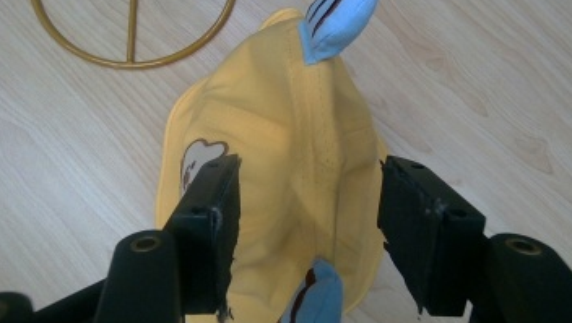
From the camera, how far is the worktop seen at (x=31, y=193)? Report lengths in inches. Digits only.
9.5
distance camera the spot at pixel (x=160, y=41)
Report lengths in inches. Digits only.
10.7
